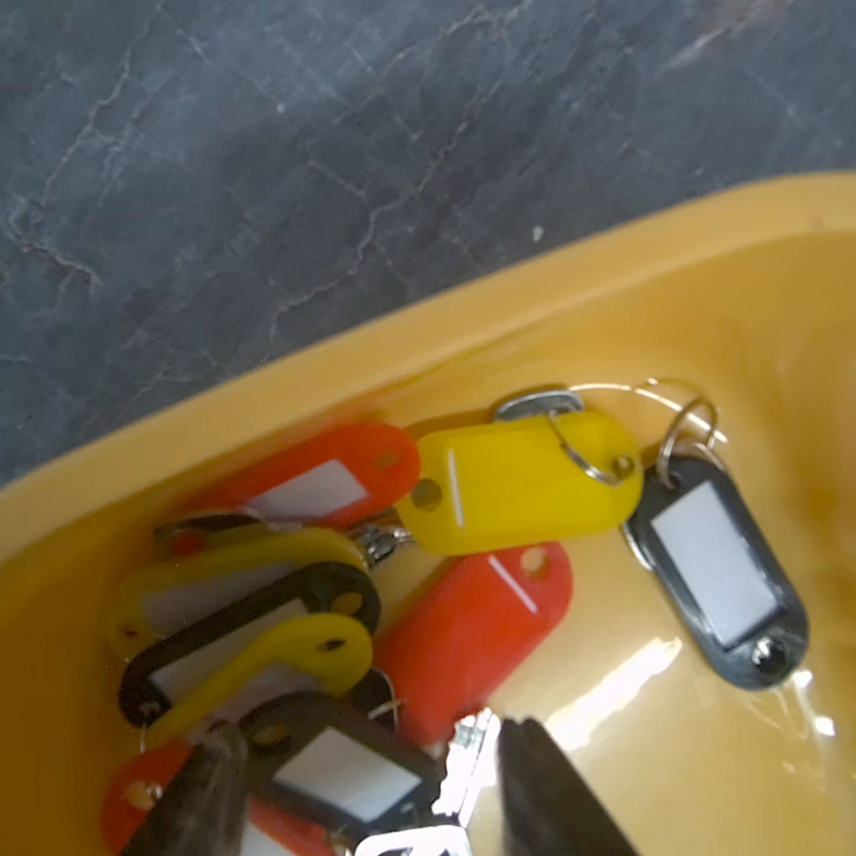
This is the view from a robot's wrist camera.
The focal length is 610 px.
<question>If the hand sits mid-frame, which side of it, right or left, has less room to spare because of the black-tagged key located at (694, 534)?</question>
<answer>Right</answer>
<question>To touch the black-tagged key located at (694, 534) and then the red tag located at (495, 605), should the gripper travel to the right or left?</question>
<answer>Left</answer>
